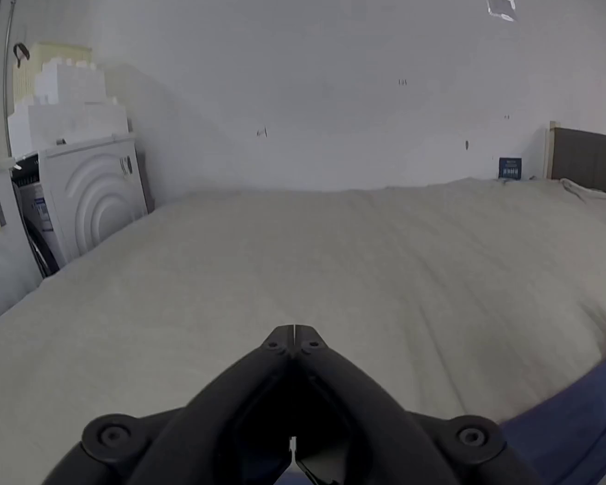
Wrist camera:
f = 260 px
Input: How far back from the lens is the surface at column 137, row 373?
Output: Around 276 millimeters.
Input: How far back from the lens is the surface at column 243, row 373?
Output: Around 77 millimeters.
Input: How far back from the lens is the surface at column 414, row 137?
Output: Around 1057 millimeters.
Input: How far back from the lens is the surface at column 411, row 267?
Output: Around 480 millimeters.
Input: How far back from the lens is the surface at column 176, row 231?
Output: Around 711 millimeters.
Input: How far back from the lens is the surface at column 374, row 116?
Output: Around 1025 millimeters.
